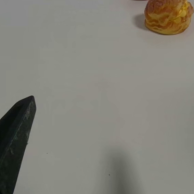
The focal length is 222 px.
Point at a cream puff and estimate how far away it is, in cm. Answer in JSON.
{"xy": [168, 10], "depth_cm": 32.5}
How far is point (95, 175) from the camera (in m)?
0.189
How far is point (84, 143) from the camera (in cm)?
21.3
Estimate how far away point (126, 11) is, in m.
0.420
